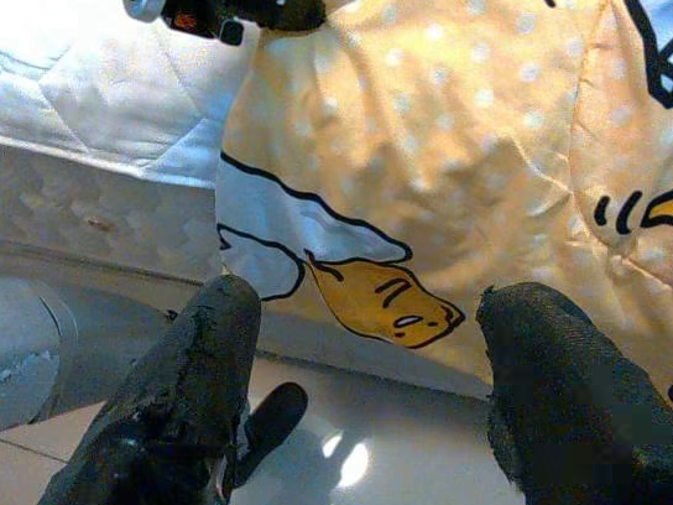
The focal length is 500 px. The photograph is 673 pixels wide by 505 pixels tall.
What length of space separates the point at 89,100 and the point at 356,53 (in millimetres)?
225

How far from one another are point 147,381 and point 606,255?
0.988 ft

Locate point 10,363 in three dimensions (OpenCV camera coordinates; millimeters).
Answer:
(-186, 63, 281)

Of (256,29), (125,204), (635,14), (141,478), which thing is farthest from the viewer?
(125,204)

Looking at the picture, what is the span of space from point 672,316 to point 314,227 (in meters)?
0.240

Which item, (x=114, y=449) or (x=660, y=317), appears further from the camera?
(x=660, y=317)

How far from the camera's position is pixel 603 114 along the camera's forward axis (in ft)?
0.882

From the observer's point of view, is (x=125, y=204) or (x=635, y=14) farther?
(x=125, y=204)

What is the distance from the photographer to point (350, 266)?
1.313 ft

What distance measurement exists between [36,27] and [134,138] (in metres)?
0.115

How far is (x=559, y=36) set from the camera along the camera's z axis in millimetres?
267

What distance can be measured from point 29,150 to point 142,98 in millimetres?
153

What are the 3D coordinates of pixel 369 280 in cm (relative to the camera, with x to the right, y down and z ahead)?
(2.7, 2.3, 40.8)

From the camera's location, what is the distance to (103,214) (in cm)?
53.7

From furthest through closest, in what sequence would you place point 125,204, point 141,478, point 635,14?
1. point 125,204
2. point 635,14
3. point 141,478

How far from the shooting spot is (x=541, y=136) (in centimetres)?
28.1

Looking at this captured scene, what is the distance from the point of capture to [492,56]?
0.277 metres

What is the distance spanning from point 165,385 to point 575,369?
0.185 feet

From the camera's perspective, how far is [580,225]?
0.978ft

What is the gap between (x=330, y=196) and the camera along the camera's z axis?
35.4cm

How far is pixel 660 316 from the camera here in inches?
11.94

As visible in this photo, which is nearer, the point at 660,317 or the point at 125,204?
the point at 660,317

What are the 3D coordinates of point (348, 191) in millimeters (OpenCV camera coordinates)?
(8, -42, 345)
